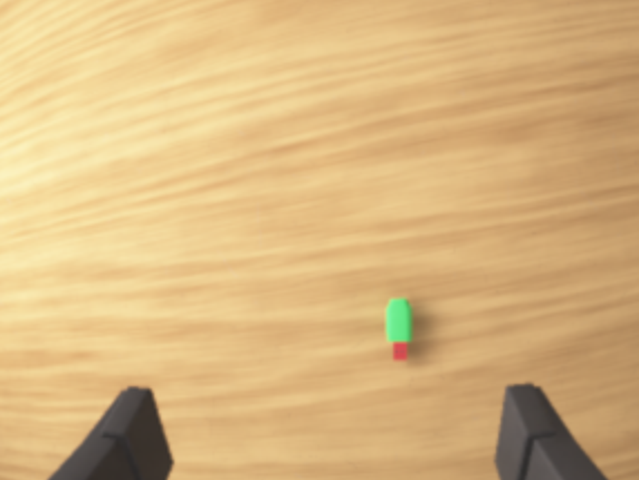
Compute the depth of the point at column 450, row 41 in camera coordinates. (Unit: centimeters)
approx. 31.2 centimeters
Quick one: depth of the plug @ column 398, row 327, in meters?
approx. 0.300 meters
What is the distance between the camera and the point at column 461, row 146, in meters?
approx. 0.307 meters
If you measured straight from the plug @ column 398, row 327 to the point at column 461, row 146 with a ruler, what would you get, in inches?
approx. 4.6 inches
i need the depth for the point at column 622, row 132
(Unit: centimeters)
approx. 28.0 centimeters
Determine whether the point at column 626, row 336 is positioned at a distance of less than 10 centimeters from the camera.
no
